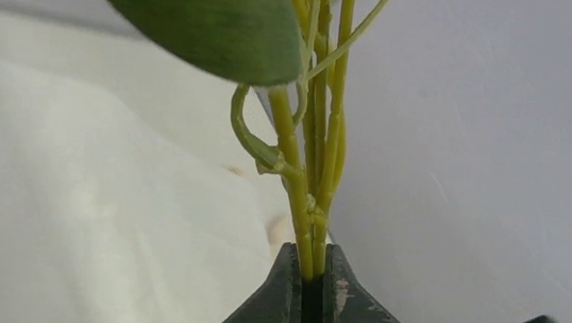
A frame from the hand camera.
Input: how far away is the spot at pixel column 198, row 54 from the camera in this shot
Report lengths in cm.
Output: Around 7.0 cm.
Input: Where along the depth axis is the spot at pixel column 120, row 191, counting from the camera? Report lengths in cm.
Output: 44.8 cm, roughly.
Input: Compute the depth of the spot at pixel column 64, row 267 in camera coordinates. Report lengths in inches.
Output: Around 14.9 in.
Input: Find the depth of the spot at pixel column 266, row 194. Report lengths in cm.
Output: It's 61.8 cm away.
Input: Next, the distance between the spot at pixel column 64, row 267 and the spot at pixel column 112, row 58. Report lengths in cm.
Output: Just about 26.8 cm.
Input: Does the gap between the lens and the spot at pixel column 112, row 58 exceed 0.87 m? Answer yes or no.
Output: no
